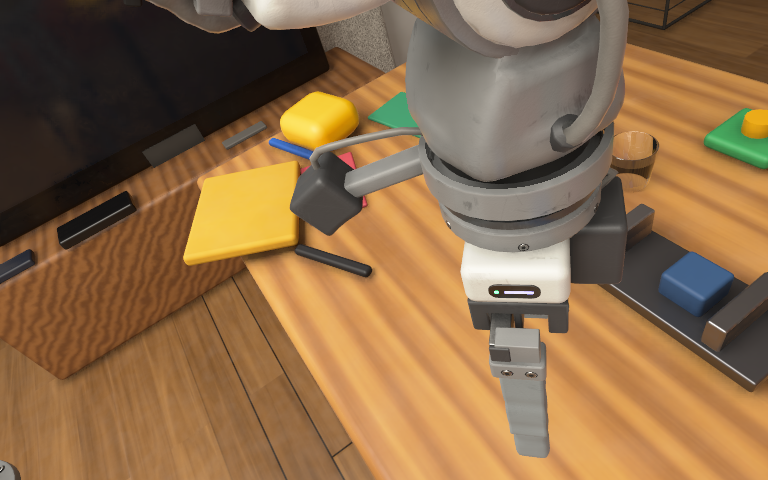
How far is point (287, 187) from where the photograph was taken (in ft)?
2.820

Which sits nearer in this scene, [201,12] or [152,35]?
[201,12]

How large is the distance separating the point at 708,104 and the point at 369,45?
5.508 ft

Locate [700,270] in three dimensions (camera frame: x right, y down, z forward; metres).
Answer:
(0.331, 0.032, 0.525)

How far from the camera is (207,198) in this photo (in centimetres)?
87.4

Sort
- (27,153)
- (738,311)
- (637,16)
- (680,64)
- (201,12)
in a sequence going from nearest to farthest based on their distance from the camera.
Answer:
(201,12)
(738,311)
(680,64)
(27,153)
(637,16)

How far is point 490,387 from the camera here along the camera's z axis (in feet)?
1.809

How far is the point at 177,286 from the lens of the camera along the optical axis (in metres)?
1.824

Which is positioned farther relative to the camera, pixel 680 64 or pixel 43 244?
pixel 43 244

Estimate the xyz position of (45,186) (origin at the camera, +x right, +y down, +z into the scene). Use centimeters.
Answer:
(-108.5, -17.1, 160.8)

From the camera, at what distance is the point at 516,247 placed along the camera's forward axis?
18.4 cm

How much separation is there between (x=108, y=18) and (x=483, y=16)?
5.535ft

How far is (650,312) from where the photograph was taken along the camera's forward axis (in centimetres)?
54.6

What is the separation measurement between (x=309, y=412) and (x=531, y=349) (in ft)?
4.522

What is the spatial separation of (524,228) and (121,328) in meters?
1.920

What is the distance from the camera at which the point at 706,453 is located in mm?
457

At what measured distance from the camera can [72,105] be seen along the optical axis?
1.531 metres

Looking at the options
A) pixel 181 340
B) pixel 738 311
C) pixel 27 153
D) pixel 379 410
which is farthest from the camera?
pixel 181 340

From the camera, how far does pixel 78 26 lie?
1.437 m

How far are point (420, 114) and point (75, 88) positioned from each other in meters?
1.686

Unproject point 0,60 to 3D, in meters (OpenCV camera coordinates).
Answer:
(-1.058, -0.495, 1.385)

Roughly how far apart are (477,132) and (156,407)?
174.4 cm

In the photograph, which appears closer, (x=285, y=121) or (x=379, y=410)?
(x=379, y=410)
